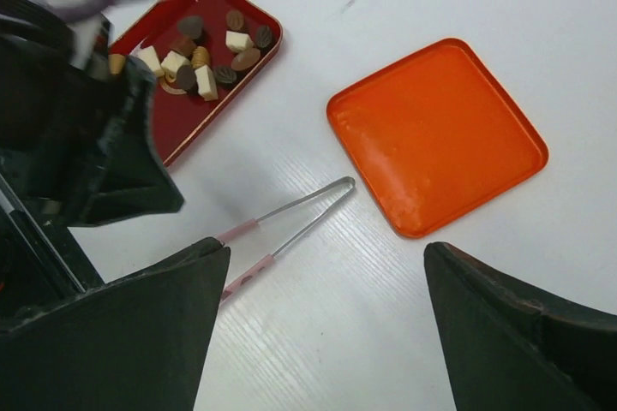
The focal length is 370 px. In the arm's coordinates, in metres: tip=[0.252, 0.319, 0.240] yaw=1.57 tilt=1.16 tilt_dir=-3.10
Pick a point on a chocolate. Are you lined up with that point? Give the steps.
Chocolate: pixel (247, 59)
Where the gripper would land, going straight down: (346, 286)
Offset right in the picture ≈ -0.113 m
Offset up in the picture ≈ 0.254 m
Picture right, in the arm's axes = (cos(yaw), sin(yaw)) = (cos(1.57), sin(1.57)) = (0.001, 1.000)
Picture up, in the arm's axes = (-sin(yaw), cos(yaw)) = (-1.000, 0.001)
Move = offset right · picture right + offset up · picture up = -0.113 · (0.001, 1.000) + 0.254 · (-1.000, 0.001) = (-0.254, -0.113) m
Target = tip + move = (0.252, 0.319) + (-0.254, -0.113) = (-0.002, 0.206) m
Distance to move = √((-0.254)² + (-0.113)²) = 0.278 m
Lined up (within 0.02 m)? 0.278 ≥ 0.02, so no
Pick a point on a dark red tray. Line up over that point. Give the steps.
Dark red tray: pixel (183, 113)
Where the gripper would land, going straight down: (346, 286)
Offset right in the picture ≈ -0.190 m
Offset up in the picture ≈ 0.197 m
Picture right, in the arm's axes = (cos(yaw), sin(yaw)) = (cos(1.57), sin(1.57)) = (0.001, 1.000)
Picture up, in the arm's axes = (-sin(yaw), cos(yaw)) = (-1.000, 0.001)
Move = offset right · picture right + offset up · picture up = -0.190 · (0.001, 1.000) + 0.197 · (-1.000, 0.001) = (-0.197, -0.190) m
Target = tip + move = (0.252, 0.319) + (-0.197, -0.190) = (0.055, 0.129) m
Distance to move = √((-0.197)² + (-0.190)²) = 0.274 m
Lined up to begin with (within 0.02 m)? 0.274 ≥ 0.02, so no
